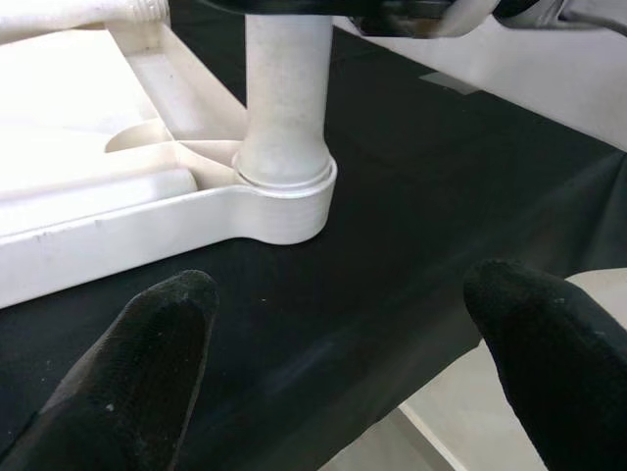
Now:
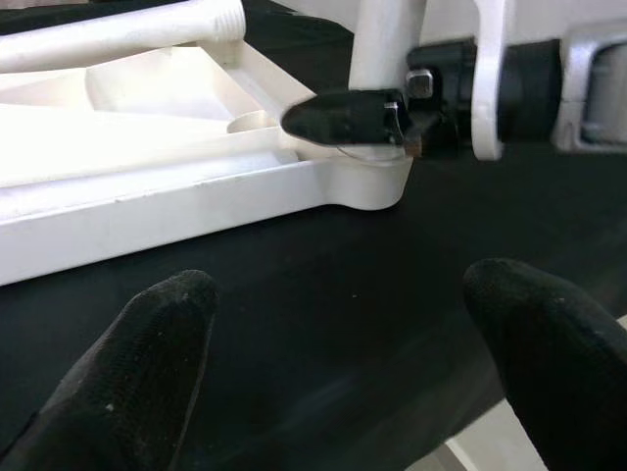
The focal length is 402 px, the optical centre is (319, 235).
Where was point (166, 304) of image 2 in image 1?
on the gripper
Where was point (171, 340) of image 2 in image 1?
on the gripper
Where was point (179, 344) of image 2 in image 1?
on the gripper
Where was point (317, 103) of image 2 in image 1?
moved
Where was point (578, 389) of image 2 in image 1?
on the gripper
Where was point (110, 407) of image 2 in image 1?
on the gripper
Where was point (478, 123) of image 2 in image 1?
moved
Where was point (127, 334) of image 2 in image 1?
on the gripper
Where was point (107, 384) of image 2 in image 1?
on the gripper
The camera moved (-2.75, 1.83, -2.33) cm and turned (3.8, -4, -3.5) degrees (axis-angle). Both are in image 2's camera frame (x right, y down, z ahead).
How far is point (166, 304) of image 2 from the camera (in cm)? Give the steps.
Match in image 1: it moves with the camera, so can't triangulate
Depth ≈ 7.7 cm
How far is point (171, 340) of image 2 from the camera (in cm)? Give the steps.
Match in image 1: it moves with the camera, so can't triangulate
Depth ≈ 7.3 cm
